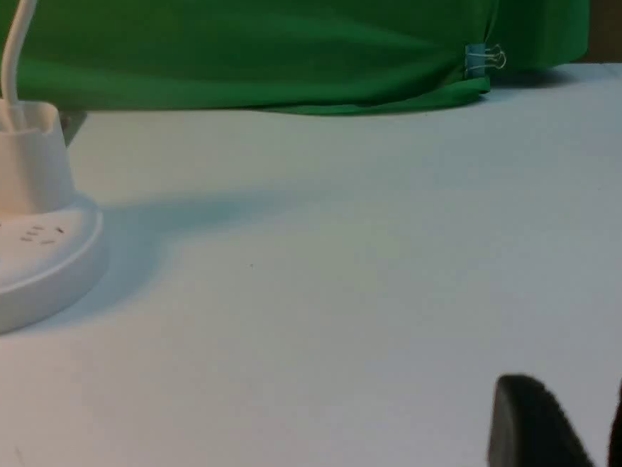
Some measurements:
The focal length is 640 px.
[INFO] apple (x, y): not found
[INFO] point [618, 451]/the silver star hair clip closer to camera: not found
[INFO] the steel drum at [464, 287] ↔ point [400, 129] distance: not found
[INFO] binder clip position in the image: [484, 57]
